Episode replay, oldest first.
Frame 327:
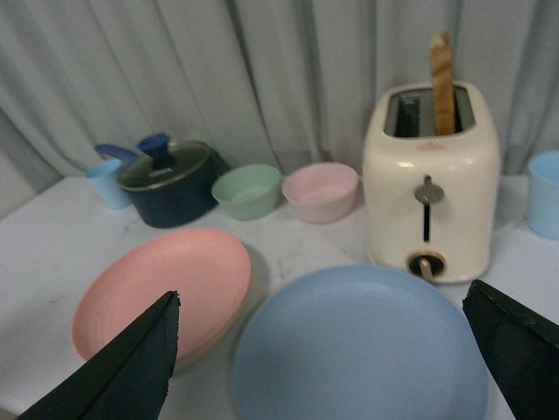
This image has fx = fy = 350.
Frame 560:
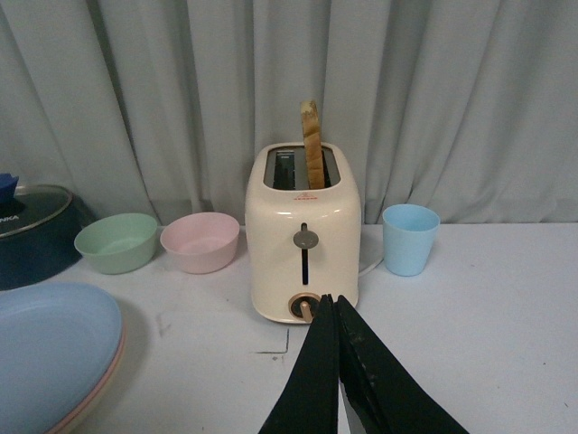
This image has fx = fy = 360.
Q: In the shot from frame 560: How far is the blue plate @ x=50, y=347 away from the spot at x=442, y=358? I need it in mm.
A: 441 millimeters
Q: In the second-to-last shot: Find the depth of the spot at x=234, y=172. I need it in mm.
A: 625 millimeters
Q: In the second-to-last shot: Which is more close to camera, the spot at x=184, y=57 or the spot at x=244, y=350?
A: the spot at x=244, y=350
